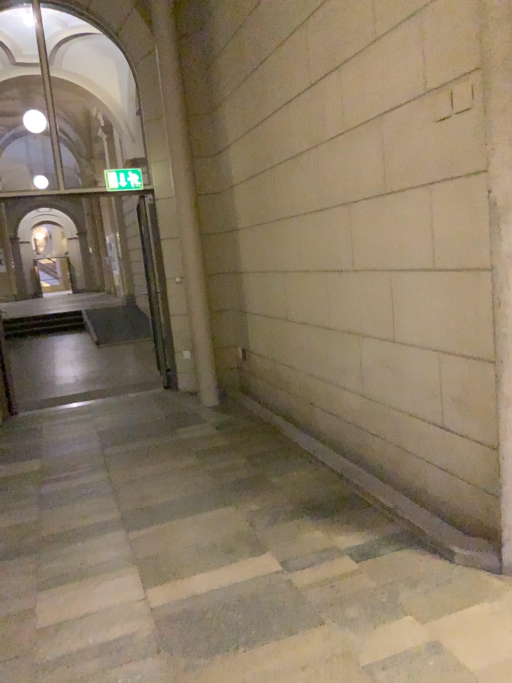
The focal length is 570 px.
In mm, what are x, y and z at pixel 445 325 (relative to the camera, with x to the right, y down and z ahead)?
(911, -41, 2723)

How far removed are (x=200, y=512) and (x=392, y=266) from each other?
1.72m

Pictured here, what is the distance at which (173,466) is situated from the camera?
3.92 m

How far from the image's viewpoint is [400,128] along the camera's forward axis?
2836 mm

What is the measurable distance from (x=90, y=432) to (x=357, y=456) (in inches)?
93.1

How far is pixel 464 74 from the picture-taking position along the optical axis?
2.34 meters

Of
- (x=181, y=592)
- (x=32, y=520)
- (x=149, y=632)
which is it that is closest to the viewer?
(x=149, y=632)

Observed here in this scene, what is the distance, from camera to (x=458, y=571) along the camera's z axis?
240cm

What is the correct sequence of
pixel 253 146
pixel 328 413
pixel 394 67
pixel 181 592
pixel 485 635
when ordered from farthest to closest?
pixel 253 146 > pixel 328 413 > pixel 394 67 > pixel 181 592 > pixel 485 635

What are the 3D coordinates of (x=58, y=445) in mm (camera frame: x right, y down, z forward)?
(-1570, 892, 4555)

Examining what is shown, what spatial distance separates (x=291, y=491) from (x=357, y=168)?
6.29ft

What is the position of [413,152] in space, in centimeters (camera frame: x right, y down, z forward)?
(77, -88, 276)

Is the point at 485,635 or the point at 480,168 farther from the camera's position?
the point at 480,168

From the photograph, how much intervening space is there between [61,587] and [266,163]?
3301 mm

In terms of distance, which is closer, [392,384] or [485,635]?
[485,635]

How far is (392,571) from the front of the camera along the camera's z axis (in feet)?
8.03

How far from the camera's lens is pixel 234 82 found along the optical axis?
495 centimetres

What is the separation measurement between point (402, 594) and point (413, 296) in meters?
1.42

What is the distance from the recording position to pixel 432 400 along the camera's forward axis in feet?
9.57

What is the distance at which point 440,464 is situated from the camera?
2.92 m

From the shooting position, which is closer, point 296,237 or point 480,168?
point 480,168

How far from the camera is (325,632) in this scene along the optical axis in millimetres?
2094

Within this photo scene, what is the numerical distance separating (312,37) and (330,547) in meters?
2.97
